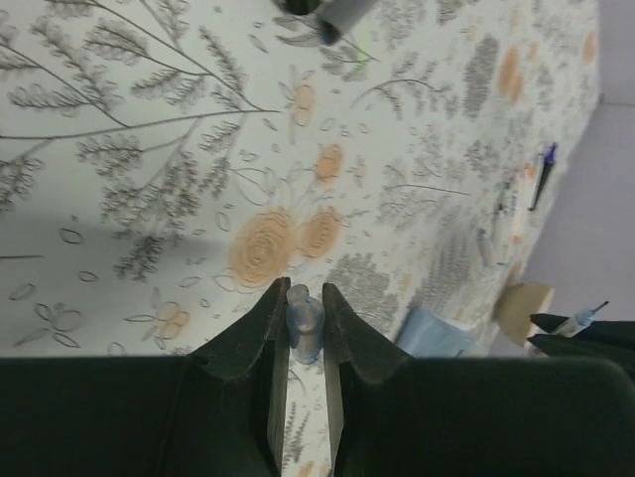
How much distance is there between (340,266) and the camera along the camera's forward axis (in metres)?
0.24

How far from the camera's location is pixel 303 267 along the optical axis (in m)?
0.21

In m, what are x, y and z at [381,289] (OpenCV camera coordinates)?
(0.054, 0.036, 0.296)

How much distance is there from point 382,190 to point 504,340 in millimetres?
706

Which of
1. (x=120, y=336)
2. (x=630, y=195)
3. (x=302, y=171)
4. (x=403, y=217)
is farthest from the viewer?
(x=630, y=195)

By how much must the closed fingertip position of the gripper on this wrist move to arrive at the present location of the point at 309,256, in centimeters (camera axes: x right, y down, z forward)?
(0.1, -1.0, 6.4)

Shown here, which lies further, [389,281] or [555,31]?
[555,31]

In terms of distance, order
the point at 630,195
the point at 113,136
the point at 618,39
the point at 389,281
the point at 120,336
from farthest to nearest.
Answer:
the point at 630,195 > the point at 618,39 > the point at 389,281 > the point at 120,336 > the point at 113,136

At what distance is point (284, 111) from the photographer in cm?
16.4

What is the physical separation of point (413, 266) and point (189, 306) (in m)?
0.21

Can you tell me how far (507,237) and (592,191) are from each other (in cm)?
38.0

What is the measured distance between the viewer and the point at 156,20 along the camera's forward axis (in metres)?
0.12

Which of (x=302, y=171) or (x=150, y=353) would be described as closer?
(x=150, y=353)

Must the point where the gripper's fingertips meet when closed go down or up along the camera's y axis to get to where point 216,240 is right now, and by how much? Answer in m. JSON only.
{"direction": "up", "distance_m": 0.018}

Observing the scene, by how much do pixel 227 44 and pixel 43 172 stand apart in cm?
7.3

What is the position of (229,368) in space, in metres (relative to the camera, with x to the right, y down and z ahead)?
(-0.014, 0.022, 0.069)

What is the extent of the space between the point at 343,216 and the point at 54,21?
0.16 m

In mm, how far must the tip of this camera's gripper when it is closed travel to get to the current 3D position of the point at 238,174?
54

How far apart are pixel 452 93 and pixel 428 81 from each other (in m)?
0.04

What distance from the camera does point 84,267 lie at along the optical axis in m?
0.12

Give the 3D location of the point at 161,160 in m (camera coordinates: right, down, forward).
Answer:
(-0.050, -0.028, 0.132)

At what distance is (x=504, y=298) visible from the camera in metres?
0.66

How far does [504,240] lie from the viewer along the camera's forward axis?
1.681ft

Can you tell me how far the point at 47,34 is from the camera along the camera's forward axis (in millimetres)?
97

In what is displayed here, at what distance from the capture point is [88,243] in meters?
0.12

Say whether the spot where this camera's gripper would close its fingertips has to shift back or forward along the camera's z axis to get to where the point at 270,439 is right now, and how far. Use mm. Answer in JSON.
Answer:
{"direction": "back", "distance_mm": 67}

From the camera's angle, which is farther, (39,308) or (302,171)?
(302,171)
